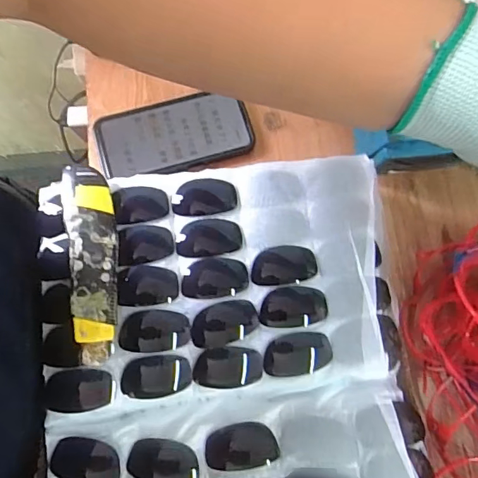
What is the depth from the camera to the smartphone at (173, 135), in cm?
49.0
